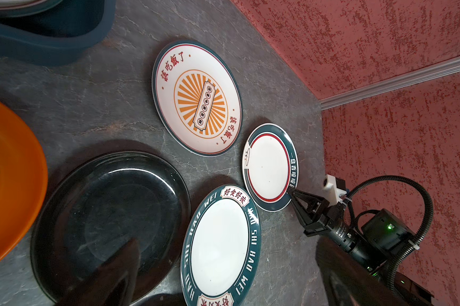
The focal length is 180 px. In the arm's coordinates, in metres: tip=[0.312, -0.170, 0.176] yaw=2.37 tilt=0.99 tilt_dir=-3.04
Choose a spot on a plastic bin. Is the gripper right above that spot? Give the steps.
Plastic bin: at (47, 38)
Where the gripper would land: (126, 217)
Error right in the image: about -0.085 m
Error up in the image: about 0.125 m
Image right, in the arm's axes = (cos(yaw), sin(yaw)) = (cos(2.37), sin(2.37)) = (-0.717, 0.697)
Image up, in the arm's axes = (-sin(yaw), cos(yaw)) = (-0.697, -0.717)
Move = error right * image right + error up * image up = -0.085 * (-0.717, 0.697) + 0.125 * (-0.697, -0.717) = (-0.026, -0.149) m
Target = tip + move = (0.312, -0.170) + (-0.026, -0.149) = (0.286, -0.319) m
Length of the move = sqrt((-0.026)^2 + (-0.149)^2) = 0.151 m
Lined up (within 0.02 m)? 0.151 >= 0.02, so no
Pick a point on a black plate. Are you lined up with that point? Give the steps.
Black plate: at (122, 197)
Where the gripper would land: (126, 217)
Error right in the image: about -0.006 m
Error up in the image: about 0.021 m
Image right, in the arm's axes = (cos(yaw), sin(yaw)) = (cos(2.37), sin(2.37)) = (-0.717, 0.697)
Image up, in the arm's axes = (-sin(yaw), cos(yaw)) = (-0.697, -0.717)
Move = error right * image right + error up * image up = -0.006 * (-0.717, 0.697) + 0.021 * (-0.697, -0.717) = (-0.010, -0.019) m
Target = tip + move = (0.312, -0.170) + (-0.010, -0.019) = (0.302, -0.189) m
Length of the move = sqrt((-0.010)^2 + (-0.019)^2) = 0.021 m
Lined up (within 0.02 m)? 0.021 >= 0.02, so no
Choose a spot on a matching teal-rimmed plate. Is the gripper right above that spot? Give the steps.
Matching teal-rimmed plate: at (222, 242)
Where the gripper would land: (126, 217)
Error right in the image: about 0.151 m
Error up in the image: about -0.050 m
Image right, in the arm's axes = (cos(yaw), sin(yaw)) = (cos(2.37), sin(2.37)) = (-0.717, 0.697)
Image up, in the arm's axes = (-sin(yaw), cos(yaw)) = (-0.697, -0.717)
Move = error right * image right + error up * image up = 0.151 * (-0.717, 0.697) + (-0.050) * (-0.697, -0.717) = (-0.073, 0.141) m
Target = tip + move = (0.312, -0.170) + (-0.073, 0.141) = (0.239, -0.029) m
Length of the move = sqrt((-0.073)^2 + 0.141^2) = 0.159 m
Lined up (within 0.02 m)? 0.159 >= 0.02, so no
